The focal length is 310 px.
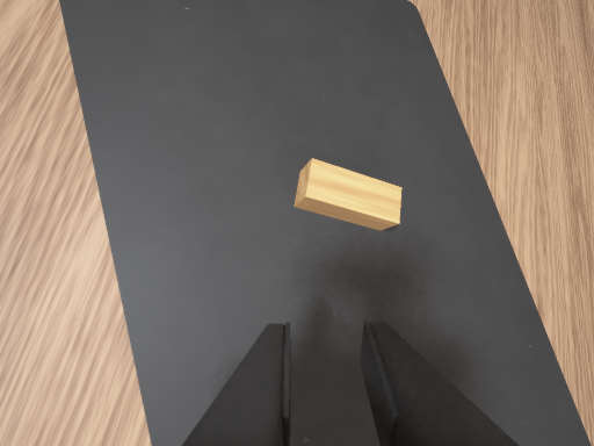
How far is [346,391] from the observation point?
0.163 metres

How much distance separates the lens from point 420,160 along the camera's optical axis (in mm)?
219

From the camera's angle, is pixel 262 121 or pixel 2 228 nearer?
pixel 2 228

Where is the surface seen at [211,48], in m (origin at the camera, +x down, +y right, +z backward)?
(-0.105, -0.051, -0.185)

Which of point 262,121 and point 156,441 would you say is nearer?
point 156,441

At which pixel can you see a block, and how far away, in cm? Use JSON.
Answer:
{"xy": [348, 195], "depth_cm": 17.0}

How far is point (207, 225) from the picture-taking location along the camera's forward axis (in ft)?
0.523

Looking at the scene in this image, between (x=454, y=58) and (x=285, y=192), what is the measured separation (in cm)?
20.4

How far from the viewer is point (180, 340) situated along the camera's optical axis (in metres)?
0.143

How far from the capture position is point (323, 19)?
22.0 cm

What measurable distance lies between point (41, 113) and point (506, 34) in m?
0.381

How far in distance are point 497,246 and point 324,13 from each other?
209 mm

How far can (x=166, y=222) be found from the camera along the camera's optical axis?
0.503 feet

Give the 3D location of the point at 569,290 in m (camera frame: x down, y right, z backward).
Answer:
(0.053, 0.213, -0.242)

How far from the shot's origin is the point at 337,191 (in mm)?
168

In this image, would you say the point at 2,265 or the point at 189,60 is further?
the point at 189,60

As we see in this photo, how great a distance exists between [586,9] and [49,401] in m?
0.602

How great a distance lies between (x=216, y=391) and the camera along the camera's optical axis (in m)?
0.143
